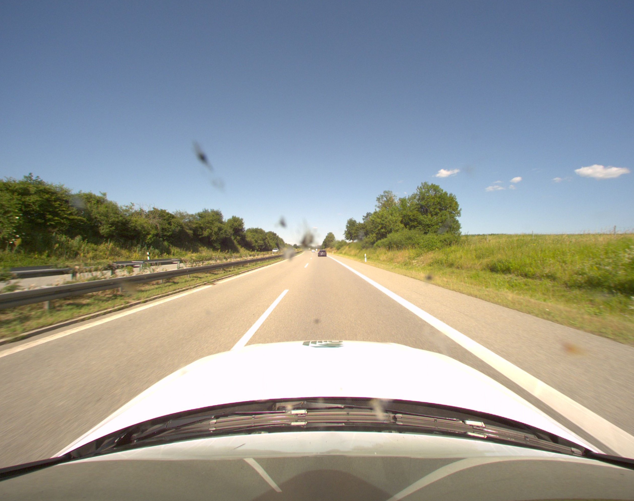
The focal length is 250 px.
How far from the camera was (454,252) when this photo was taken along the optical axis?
18.4 meters

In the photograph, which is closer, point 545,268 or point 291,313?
point 291,313

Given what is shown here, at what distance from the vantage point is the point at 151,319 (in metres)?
5.53

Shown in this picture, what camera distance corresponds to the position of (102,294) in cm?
740

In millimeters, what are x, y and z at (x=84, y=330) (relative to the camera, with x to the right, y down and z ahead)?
(-4577, 1556, 4902)

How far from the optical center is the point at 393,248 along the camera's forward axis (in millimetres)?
35146

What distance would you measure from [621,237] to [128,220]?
4285 centimetres

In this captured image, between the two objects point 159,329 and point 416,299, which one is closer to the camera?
point 159,329

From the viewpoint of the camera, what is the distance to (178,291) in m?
9.30

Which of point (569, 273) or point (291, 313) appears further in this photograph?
point (569, 273)

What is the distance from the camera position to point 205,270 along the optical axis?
1275 centimetres

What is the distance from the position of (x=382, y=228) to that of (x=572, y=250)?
3617 cm

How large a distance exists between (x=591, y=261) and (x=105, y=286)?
16677 mm

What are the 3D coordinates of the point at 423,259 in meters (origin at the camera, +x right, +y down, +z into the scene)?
(9.99, 0.81, 22.90)

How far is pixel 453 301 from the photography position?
6.72 m

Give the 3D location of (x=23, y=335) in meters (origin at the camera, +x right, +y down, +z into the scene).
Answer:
(-5.26, 1.51, 4.48)

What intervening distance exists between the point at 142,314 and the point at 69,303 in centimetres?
195

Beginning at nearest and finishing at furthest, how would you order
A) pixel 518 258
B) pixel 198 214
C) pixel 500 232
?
1. pixel 518 258
2. pixel 198 214
3. pixel 500 232

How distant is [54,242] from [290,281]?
24685mm

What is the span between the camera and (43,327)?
4.94 m

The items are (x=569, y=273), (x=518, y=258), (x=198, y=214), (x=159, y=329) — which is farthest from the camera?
(x=198, y=214)

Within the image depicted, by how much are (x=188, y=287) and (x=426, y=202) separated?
190 feet

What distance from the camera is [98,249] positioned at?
86.3 ft
